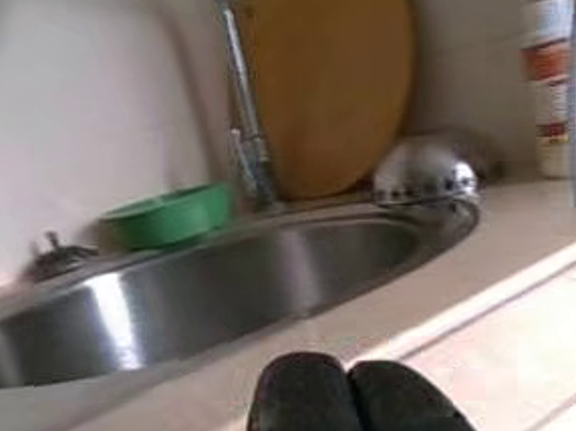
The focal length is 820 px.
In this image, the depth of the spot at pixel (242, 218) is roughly 0.877 m.
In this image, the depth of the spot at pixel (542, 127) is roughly 0.646 m.
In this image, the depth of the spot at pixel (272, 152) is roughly 0.933 m.
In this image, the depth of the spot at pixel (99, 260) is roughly 0.823 m.
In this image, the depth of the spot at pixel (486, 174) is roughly 0.718 m.
